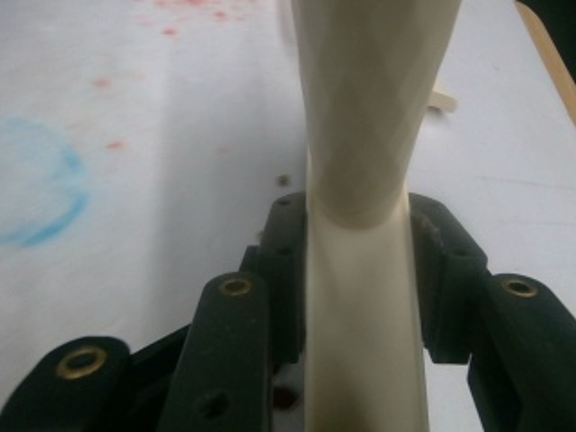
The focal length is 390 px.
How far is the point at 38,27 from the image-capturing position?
16.2 centimetres

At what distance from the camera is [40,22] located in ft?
0.536

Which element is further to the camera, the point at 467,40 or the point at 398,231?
the point at 467,40

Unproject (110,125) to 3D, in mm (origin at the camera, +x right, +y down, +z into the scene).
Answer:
(-67, -35, 155)

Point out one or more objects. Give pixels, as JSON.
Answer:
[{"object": "cream scoop", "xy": [357, 135]}]

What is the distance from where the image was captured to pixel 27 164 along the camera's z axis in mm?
138

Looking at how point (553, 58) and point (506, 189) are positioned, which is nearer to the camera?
point (506, 189)

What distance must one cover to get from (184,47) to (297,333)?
0.155 metres

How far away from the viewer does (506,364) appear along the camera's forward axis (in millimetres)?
59

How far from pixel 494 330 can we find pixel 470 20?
344 millimetres

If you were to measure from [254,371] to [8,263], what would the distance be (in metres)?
0.104

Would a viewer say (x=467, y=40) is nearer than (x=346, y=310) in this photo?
No

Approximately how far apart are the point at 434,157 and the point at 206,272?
0.498 feet

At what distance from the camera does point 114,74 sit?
0.543ft

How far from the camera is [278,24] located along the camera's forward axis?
0.220 metres

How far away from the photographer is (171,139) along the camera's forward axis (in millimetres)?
163

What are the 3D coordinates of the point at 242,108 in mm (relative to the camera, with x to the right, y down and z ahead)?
(-21, -50, 184)

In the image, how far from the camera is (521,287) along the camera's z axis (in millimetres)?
71
